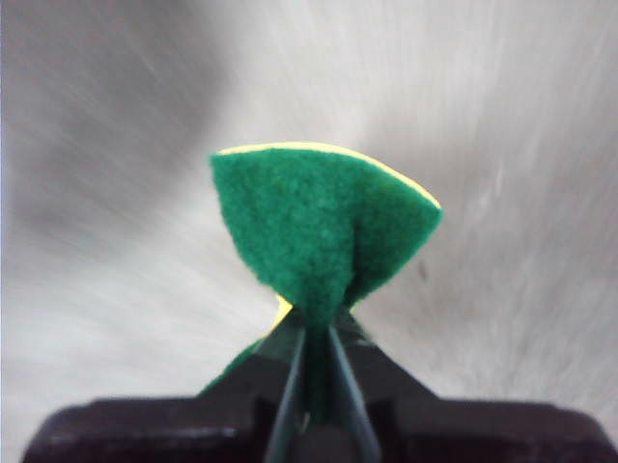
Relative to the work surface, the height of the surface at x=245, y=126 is 0 millimeters.
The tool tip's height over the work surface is 79 millimeters.
